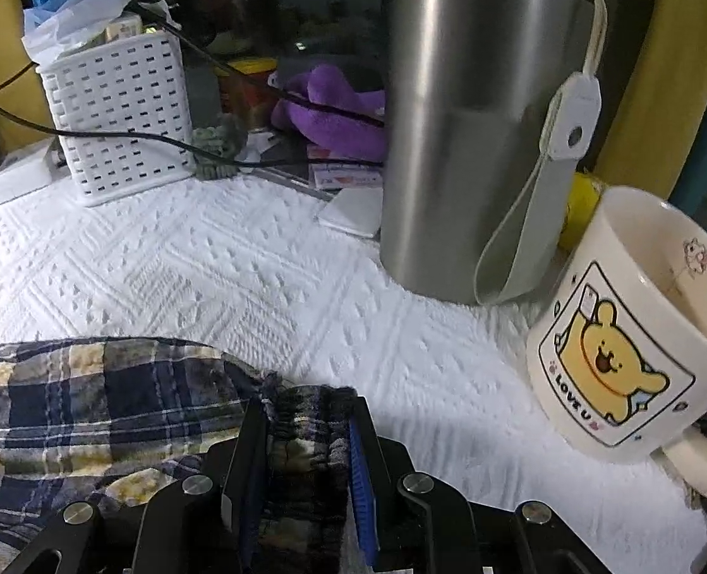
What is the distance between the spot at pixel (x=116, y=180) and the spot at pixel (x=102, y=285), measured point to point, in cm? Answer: 9.4 centimeters
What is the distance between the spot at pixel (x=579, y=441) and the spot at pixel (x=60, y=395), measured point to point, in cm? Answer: 21.4 centimeters
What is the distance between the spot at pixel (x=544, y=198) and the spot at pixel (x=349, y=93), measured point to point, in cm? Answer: 15.3 centimeters
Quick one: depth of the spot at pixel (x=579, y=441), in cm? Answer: 13.4 centimeters
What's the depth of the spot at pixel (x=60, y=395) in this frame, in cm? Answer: 11.9 centimeters
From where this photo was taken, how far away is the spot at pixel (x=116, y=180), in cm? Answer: 22.8 centimeters
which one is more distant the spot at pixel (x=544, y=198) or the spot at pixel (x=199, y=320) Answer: the spot at pixel (x=199, y=320)
